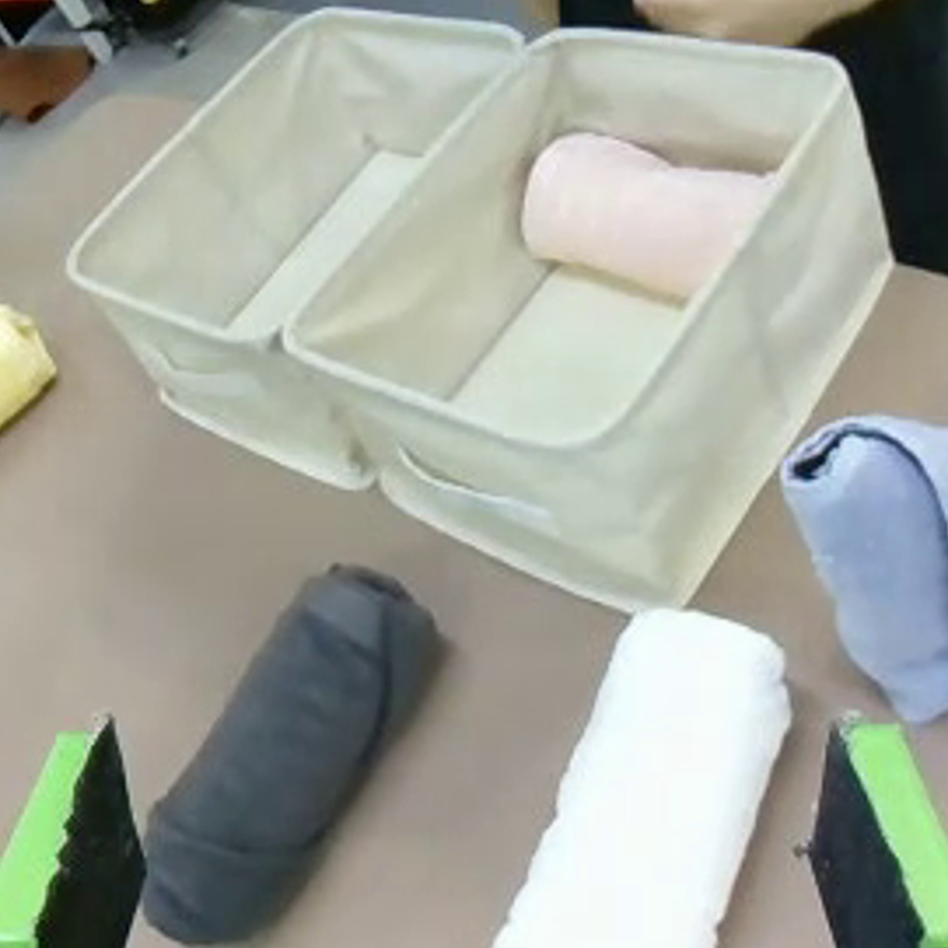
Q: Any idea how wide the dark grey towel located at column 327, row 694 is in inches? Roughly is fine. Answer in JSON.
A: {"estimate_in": 3}
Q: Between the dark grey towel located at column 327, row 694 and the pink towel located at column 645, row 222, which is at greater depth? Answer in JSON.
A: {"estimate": "pink towel"}
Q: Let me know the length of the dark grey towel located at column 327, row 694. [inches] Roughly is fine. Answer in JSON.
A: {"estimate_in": 8}
